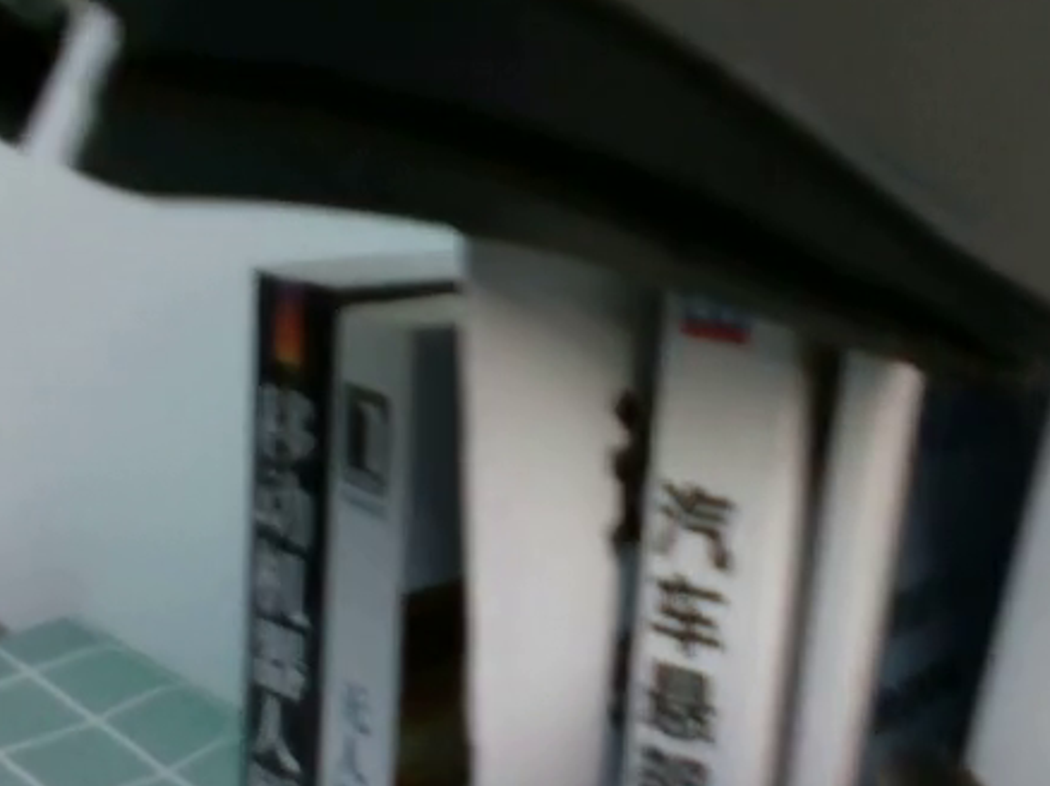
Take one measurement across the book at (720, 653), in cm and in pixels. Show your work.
Real span ≈ 1.6 cm
Edges: (633, 646), (788, 660)
Apparent span = √((788 - 633)² + (660 - 646)²) = 156 px
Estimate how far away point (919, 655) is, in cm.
14.7
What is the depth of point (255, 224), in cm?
51.3
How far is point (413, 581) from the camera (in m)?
0.161
